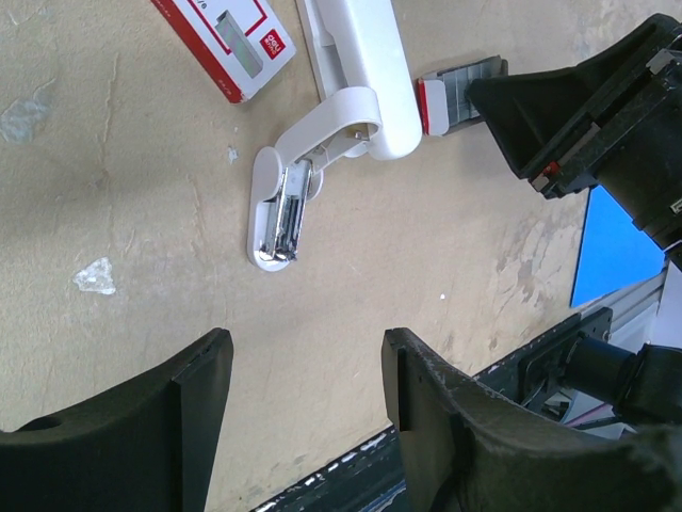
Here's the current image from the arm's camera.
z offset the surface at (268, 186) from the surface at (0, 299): 44 millimetres
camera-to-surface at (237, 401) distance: 267 millimetres
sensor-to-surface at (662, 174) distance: 223 millimetres
